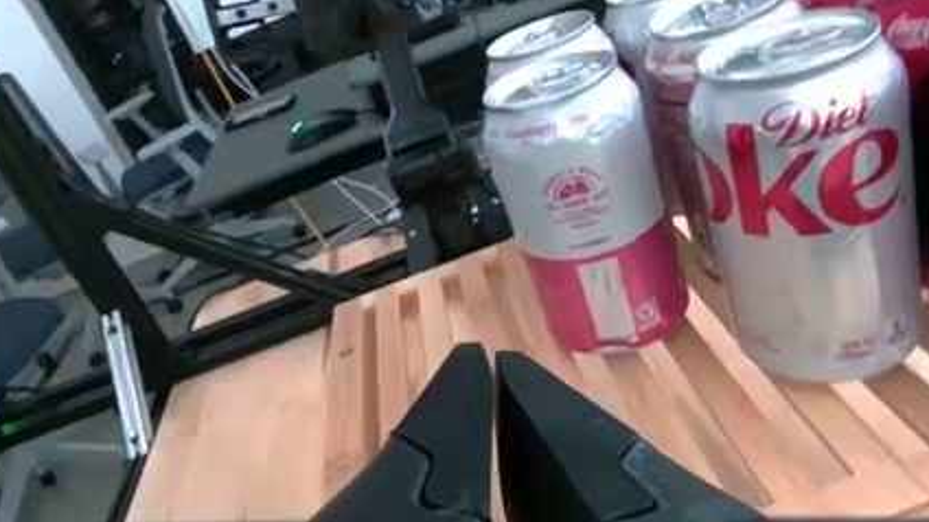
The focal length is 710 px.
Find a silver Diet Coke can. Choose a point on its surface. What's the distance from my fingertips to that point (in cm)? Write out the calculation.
Where the fingertips would meet: pixel (509, 374), depth ≈ 10.9 cm
Silver Diet Coke can: pixel (559, 33), depth ≈ 33.6 cm
Forward = object depth - fingertip depth = 33.6 - 10.9 = 22.7 cm
Right of the fingertips ≈ 4.6 cm
Down from the fingertips ≈ -12.3 cm
Total distance = √(forward² + right² + down²) = √(22.7² + 4.6² + (-12.3)²) = 26.2 cm
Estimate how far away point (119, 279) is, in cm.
74.2
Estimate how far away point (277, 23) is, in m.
0.45
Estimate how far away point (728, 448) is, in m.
0.25
